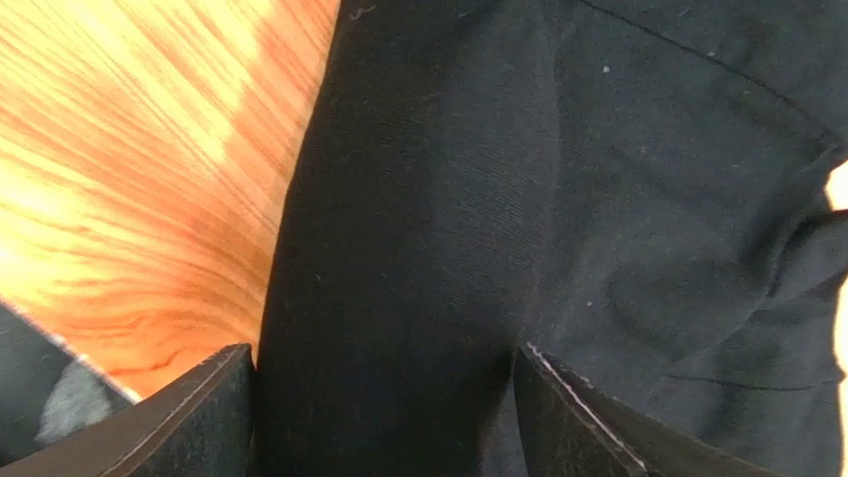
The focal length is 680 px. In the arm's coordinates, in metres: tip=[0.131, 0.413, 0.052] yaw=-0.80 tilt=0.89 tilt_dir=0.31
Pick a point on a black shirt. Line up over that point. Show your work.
Black shirt: at (411, 305)
Where the gripper would land: (385, 365)
Offset right in the image ≈ 0.000 m
Offset up in the image ≈ 0.014 m
Image right, in the arm's axes = (cos(yaw), sin(yaw)) = (cos(-0.80), sin(-0.80)) = (0.697, -0.717)
Image up, in the arm's axes = (-sin(yaw), cos(yaw)) = (0.717, 0.697)
Move = offset right × image right + offset up × image up = 0.000 × (0.697, -0.717) + 0.014 × (0.717, 0.697) = (0.010, 0.010) m
New position = tip + move = (0.131, 0.413) + (0.010, 0.010) = (0.141, 0.423) m
Distance to move = √(0.010² + 0.010²) = 0.014 m
Lined up to begin with (within 0.02 m)? 0.014 < 0.02, so yes
